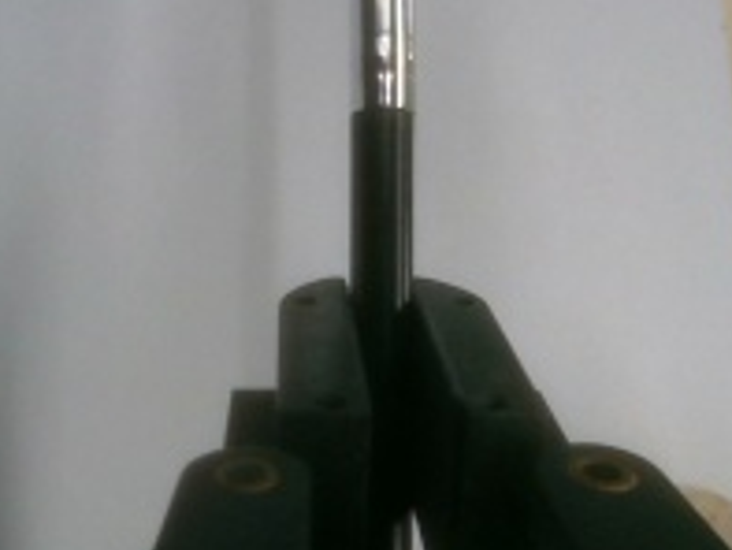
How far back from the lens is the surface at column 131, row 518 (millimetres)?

The surface at column 131, row 518 is at a depth of 149 millimetres.

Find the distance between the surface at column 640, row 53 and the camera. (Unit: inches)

The camera is separated from the surface at column 640, row 53 by 14.2 inches.

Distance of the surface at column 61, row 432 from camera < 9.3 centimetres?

no

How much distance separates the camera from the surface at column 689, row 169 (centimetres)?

The z-distance from the camera to the surface at column 689, row 169 is 38.1 centimetres.

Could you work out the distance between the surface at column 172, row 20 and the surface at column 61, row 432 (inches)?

The segment joining the surface at column 172, row 20 and the surface at column 61, row 432 has a length of 3.6 inches.

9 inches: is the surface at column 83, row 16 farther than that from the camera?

no

